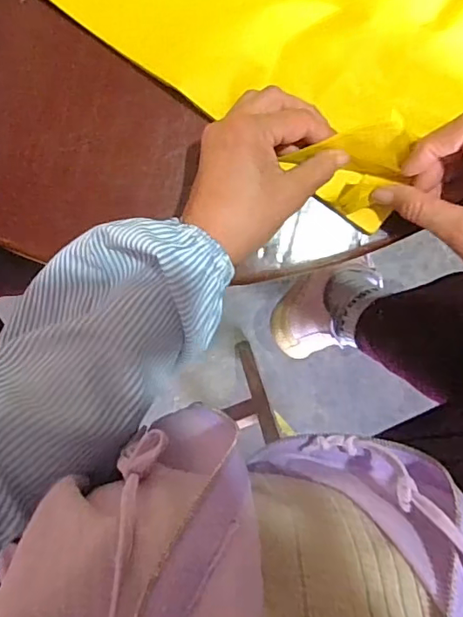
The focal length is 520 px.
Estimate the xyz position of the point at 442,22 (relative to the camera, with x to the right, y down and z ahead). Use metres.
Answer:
(0.151, -0.207, 0.371)

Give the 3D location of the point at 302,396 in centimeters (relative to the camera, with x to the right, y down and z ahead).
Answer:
(11.0, 13.8, 92.3)

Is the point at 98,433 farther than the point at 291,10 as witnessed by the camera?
No

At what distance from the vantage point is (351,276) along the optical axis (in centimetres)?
76.3

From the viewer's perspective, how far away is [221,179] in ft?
1.064

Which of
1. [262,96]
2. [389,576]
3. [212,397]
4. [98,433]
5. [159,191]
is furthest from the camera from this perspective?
[212,397]

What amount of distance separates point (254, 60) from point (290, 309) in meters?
0.465

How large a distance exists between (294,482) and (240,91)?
26.2cm

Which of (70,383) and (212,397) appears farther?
(212,397)

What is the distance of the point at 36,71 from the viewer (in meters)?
0.377

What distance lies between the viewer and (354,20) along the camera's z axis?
1.213ft

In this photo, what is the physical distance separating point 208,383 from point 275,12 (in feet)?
2.081

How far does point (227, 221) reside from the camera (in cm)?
32.1

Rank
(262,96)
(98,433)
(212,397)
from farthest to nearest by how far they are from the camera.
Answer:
1. (212,397)
2. (262,96)
3. (98,433)

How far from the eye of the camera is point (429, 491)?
0.273 m

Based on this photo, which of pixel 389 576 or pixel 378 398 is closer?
pixel 389 576

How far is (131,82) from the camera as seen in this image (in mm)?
379

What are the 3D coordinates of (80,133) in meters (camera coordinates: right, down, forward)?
(-0.119, -0.138, 0.383)

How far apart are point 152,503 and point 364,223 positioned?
0.818ft

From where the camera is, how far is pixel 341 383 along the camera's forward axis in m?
0.921

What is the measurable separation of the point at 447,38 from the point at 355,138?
0.105m

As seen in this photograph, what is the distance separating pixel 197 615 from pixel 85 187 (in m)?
0.293

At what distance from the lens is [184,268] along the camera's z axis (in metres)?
0.299
